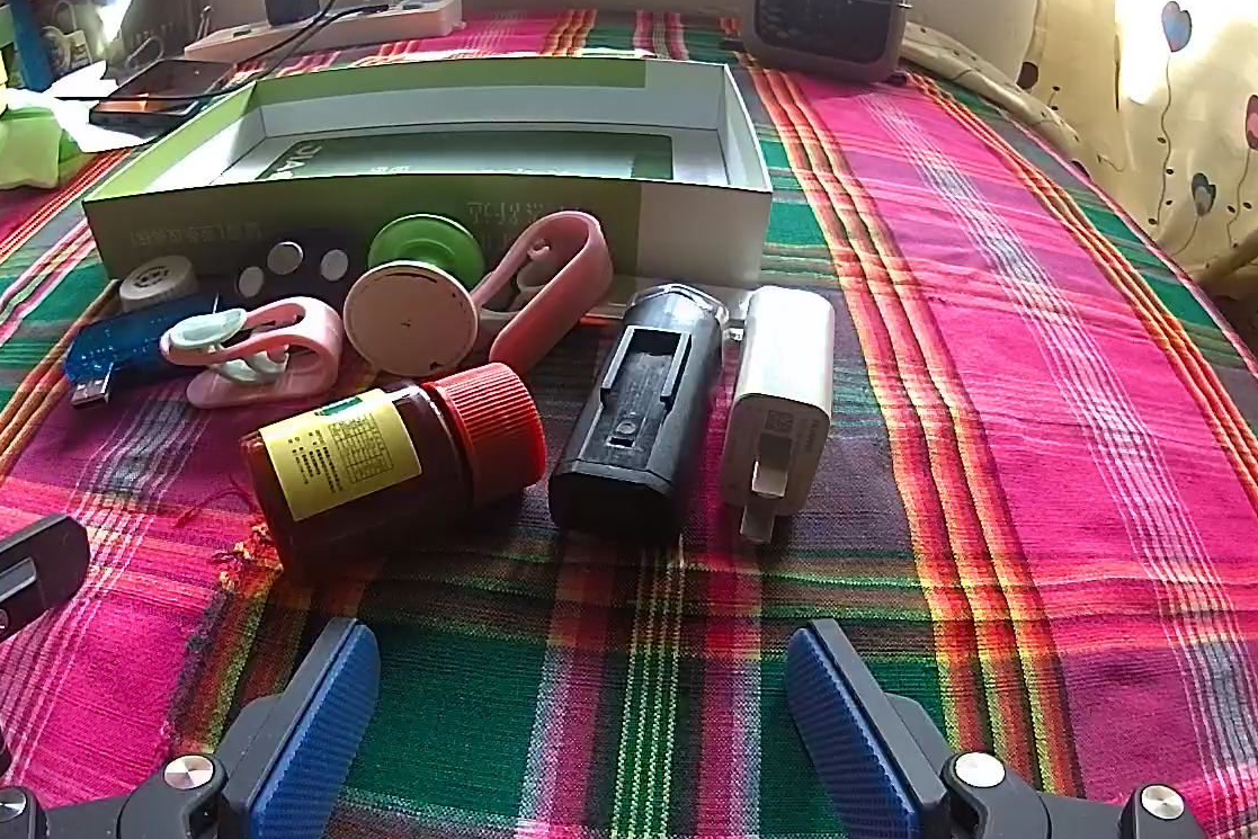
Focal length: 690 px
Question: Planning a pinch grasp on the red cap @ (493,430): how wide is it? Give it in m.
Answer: 0.016 meters.

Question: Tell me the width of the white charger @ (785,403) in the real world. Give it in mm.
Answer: 19 millimeters.

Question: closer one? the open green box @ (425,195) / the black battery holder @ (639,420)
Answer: The black battery holder.

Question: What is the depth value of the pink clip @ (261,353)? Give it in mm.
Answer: 161 millimeters.

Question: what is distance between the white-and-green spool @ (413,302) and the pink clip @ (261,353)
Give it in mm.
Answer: 41 millimeters.

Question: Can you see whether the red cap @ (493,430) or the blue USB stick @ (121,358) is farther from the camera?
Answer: The blue USB stick.

